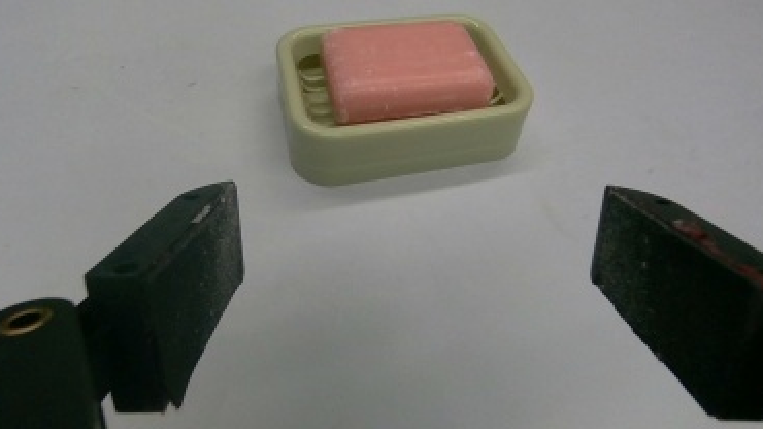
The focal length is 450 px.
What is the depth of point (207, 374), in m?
0.164
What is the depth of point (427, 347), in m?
0.176
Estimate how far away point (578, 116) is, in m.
0.264
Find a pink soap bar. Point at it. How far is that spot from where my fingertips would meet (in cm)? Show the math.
Where the fingertips would meet: at (411, 211), depth ≈ 11.4 cm
Pink soap bar: at (403, 67), depth ≈ 20.8 cm
Forward = object depth − fingertip depth = 20.8 − 11.4 = 9.4 cm
Right of the fingertips ≈ 0.4 cm
Down from the fingertips ≈ -6.1 cm
Straight-line distance = √(forward² + right² + down²) = √(9.4² + 0.4² + (-6.1)²) = 11.2 cm
